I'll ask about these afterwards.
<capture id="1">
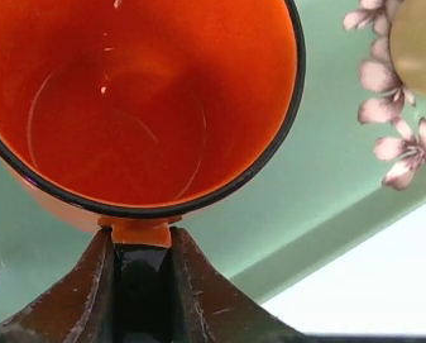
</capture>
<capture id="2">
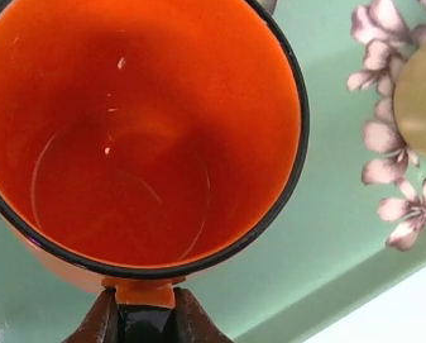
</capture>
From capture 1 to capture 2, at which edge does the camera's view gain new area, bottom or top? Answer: top
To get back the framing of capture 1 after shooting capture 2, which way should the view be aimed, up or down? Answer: down
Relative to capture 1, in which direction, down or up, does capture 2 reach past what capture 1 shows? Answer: up
